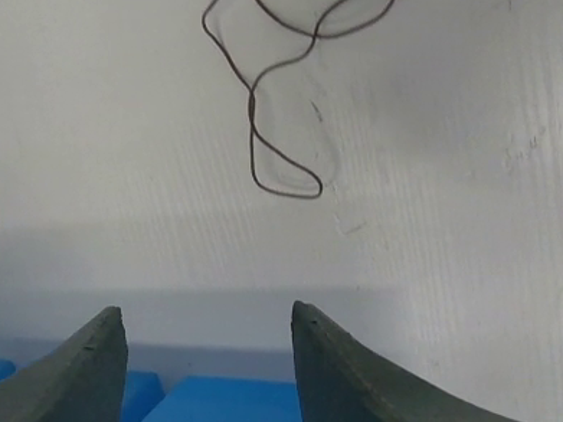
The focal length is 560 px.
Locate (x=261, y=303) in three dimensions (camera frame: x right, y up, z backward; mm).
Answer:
(-13, -59, -358)

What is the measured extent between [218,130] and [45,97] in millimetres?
130

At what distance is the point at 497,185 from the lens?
11.58 inches

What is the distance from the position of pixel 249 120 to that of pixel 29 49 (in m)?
0.162

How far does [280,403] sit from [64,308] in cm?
19.0

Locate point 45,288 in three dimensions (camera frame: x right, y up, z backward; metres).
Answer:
(-0.185, -0.061, -0.420)

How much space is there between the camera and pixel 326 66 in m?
0.305

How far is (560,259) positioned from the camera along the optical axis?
29.5 centimetres

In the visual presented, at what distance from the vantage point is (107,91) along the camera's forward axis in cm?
35.1

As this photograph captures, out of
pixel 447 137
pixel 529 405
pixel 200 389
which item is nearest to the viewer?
pixel 447 137

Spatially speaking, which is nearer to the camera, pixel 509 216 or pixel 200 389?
pixel 509 216

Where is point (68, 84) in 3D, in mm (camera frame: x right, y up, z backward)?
(-140, 83, -360)

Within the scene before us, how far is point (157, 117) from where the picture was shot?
0.345 m

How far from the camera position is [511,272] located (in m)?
0.303

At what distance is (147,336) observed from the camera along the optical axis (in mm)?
398

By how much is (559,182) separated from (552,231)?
0.080 feet

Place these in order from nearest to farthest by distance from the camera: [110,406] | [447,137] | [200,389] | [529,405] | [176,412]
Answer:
[110,406], [447,137], [529,405], [176,412], [200,389]

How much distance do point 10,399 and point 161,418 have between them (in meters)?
0.277

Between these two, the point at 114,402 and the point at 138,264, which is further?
the point at 138,264

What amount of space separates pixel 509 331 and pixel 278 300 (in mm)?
130

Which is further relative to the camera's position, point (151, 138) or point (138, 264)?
point (138, 264)

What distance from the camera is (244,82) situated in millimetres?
321

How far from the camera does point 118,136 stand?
35.8cm
